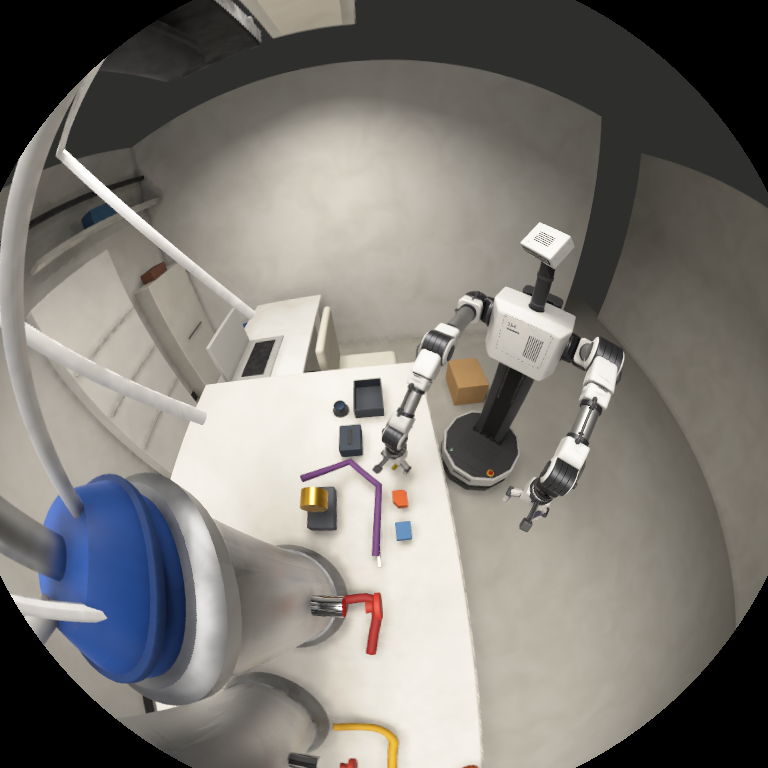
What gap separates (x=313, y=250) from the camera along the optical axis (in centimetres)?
206.3

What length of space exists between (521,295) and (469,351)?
1814mm

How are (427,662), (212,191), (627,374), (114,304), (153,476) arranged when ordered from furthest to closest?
(627,374), (212,191), (114,304), (427,662), (153,476)

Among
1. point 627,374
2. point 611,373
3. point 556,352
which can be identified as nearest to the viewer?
point 611,373

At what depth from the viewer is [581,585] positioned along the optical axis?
102.3 cm

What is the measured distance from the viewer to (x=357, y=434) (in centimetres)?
100.8

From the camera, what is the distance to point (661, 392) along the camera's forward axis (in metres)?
1.990

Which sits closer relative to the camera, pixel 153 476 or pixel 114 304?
pixel 153 476

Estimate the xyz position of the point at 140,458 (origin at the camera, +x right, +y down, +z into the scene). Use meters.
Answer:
(-2.108, 0.645, 1.465)

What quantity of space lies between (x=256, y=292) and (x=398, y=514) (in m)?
2.414

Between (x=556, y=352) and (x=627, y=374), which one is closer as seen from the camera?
(x=556, y=352)

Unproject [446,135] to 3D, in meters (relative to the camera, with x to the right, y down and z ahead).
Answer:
(0.502, -1.994, 1.348)

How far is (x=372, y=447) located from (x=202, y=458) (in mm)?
837

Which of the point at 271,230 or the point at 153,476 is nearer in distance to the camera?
the point at 153,476

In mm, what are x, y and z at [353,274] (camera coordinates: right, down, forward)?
(-288, -1034, 2284)

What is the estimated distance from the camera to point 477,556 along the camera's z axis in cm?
134.4

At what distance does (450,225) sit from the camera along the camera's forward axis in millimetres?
1970

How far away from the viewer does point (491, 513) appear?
60.52 inches

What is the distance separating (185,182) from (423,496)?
9.676 ft

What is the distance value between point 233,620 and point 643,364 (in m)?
4.378

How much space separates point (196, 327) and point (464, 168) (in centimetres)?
297.0

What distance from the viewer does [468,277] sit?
236.9cm

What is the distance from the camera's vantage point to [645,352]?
2.240m
